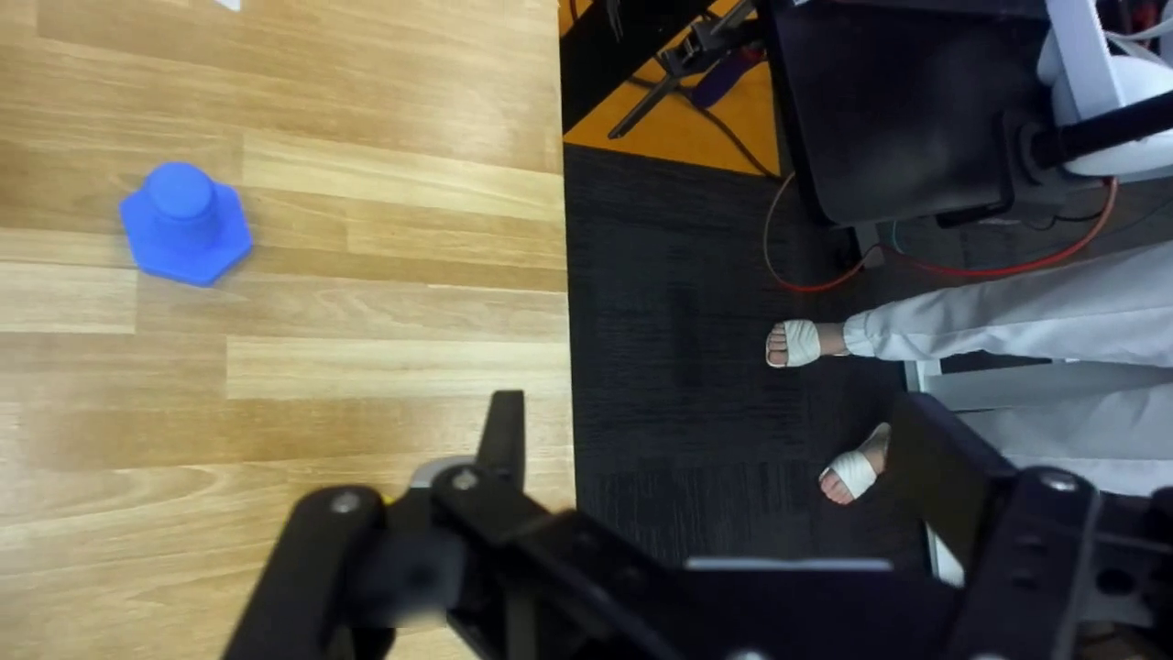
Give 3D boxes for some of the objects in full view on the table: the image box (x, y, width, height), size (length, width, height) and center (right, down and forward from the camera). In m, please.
blue plastic hexagonal knob: [120, 162, 132, 125], [0.041, 0.036, 0.059], [-0.153, -0.039, 0.259] m

